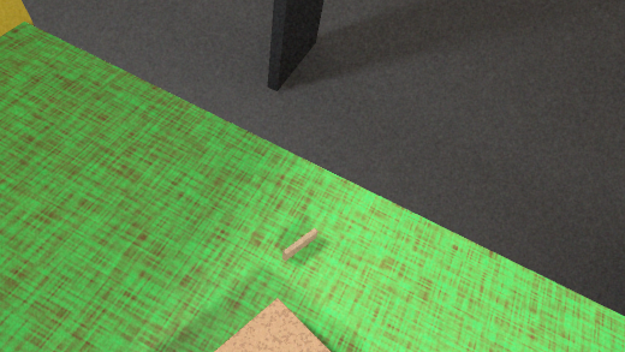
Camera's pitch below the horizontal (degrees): 54°
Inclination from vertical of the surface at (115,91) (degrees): 90°
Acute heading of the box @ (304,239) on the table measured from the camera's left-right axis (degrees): 42°
